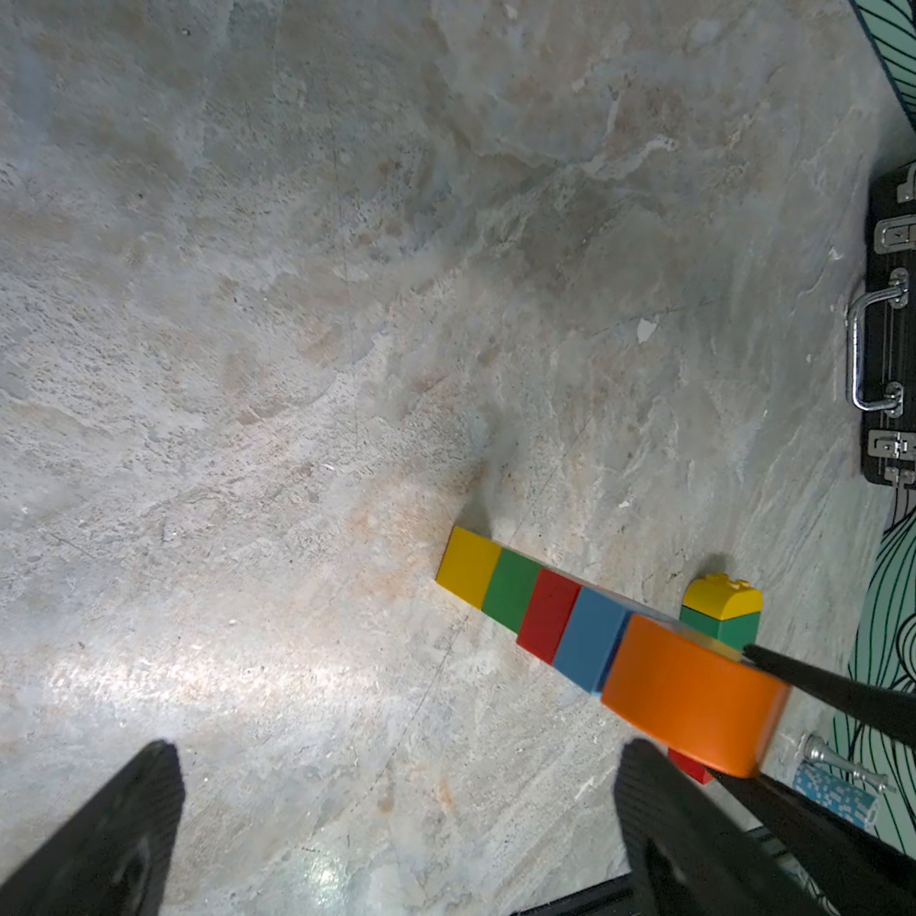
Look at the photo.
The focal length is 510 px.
> The round-topped orange brick near (x=693, y=697) — how far ahead of the fingertips along the approach axis?
Roughly 5.3 cm
> How far must I translate sideways so my jaws align with the round-topped orange brick near (x=693, y=697)?
Right by 9.4 cm
